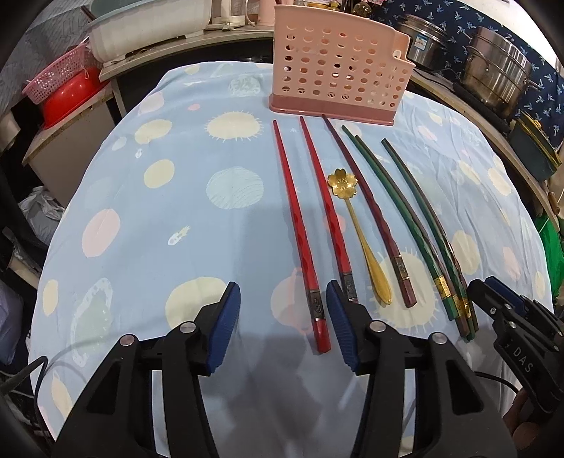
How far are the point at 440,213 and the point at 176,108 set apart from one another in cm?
36.0

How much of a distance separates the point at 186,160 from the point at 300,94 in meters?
0.160

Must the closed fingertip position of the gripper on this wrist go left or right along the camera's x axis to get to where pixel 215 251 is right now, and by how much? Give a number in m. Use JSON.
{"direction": "left", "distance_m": 0.046}

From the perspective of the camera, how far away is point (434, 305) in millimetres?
133

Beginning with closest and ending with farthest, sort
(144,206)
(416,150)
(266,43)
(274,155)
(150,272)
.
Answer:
(150,272)
(144,206)
(274,155)
(416,150)
(266,43)

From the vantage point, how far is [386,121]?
0.862 ft

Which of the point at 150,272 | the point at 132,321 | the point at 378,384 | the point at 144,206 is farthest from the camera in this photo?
the point at 144,206

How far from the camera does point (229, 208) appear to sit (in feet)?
0.543

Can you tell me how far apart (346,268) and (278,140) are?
148 mm

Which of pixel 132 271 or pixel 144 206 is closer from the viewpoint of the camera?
pixel 132 271

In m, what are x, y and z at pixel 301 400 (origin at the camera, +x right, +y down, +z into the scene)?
(0.011, 0.099, 0.097)

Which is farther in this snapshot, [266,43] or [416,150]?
[266,43]

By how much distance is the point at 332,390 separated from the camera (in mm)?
100

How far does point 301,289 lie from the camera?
0.137 m

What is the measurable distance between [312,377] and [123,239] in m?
0.169

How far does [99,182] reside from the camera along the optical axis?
0.170 m

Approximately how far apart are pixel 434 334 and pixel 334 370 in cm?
6.7

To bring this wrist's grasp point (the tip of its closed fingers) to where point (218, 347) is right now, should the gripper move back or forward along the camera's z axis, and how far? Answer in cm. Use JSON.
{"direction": "back", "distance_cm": 5.3}

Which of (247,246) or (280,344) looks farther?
(247,246)

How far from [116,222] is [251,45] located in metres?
0.794

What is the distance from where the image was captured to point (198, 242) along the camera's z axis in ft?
0.485

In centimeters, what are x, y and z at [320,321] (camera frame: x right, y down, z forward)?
(2.3, 5.6, 12.2)

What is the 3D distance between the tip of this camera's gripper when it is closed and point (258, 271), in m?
0.020

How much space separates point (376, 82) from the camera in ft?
0.701

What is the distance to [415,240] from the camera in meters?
0.164

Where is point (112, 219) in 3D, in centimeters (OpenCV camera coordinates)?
(-14.9, -0.8, 14.7)

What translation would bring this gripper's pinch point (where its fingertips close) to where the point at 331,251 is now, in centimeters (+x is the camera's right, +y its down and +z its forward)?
(3.5, -1.9, 2.2)
